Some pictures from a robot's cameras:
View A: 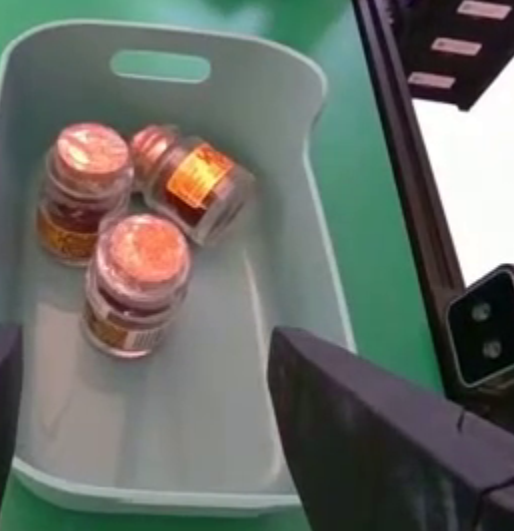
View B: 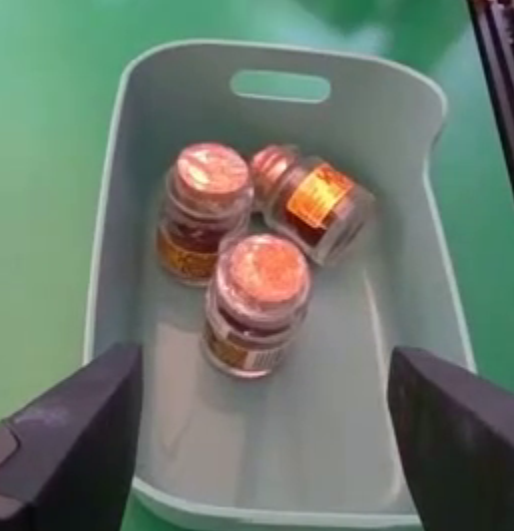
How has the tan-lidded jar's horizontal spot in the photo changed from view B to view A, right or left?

left

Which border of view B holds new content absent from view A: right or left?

left

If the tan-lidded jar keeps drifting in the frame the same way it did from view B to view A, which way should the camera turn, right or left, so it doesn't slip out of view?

left

